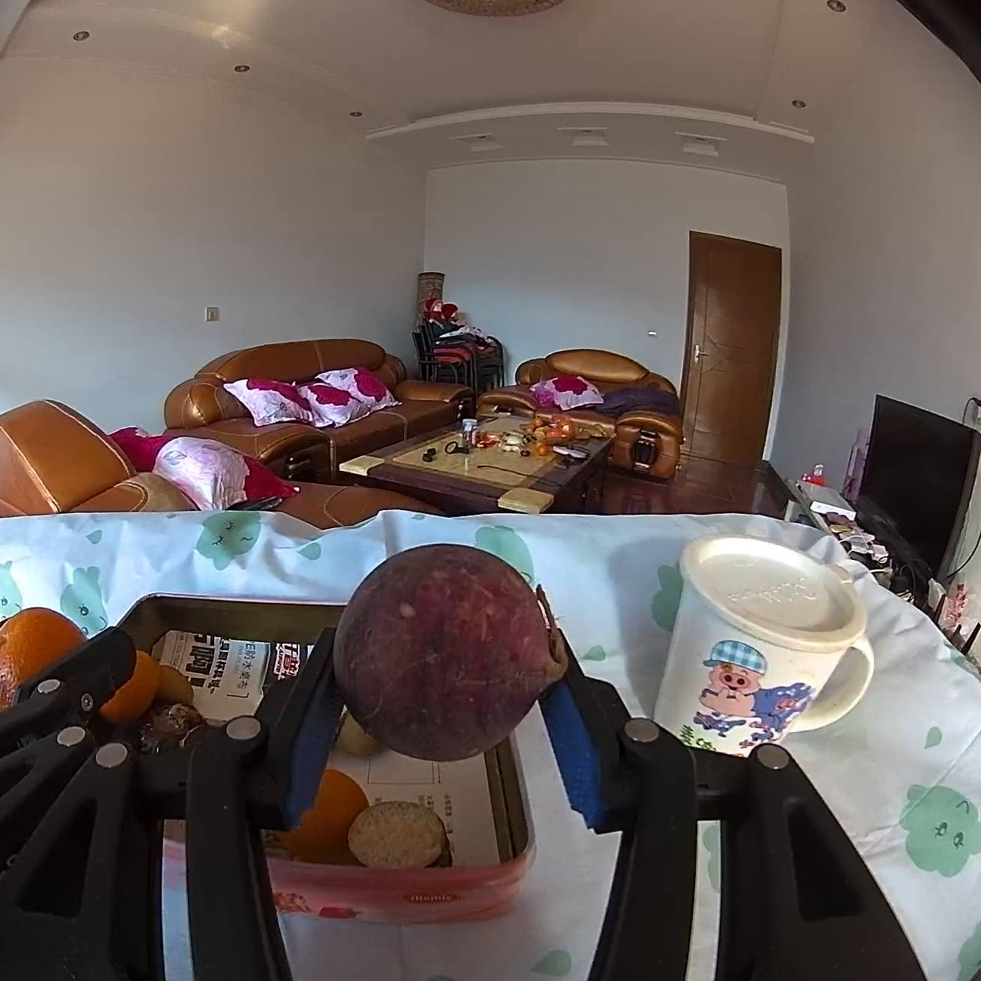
The side of the image the box at (x=452, y=893) must move toward to reach the smaller orange at (x=129, y=703) is the left.
Left/right direction to push the dark purple round fruit at (x=443, y=652) to the smaller orange at (x=129, y=703): left.
Relative to the cloth at (x=641, y=396), the smaller orange at (x=129, y=703) is on the left in the image.
versus the dark purple round fruit at (x=443, y=652), the cloth at (x=641, y=396) in camera depth: farther
The answer for where the cloth at (x=641, y=396) is vertically in the image relative to the box at (x=452, y=893) is up.
the on-screen vertical direction for getting the dark purple round fruit at (x=443, y=652) to the box at (x=452, y=893) is down
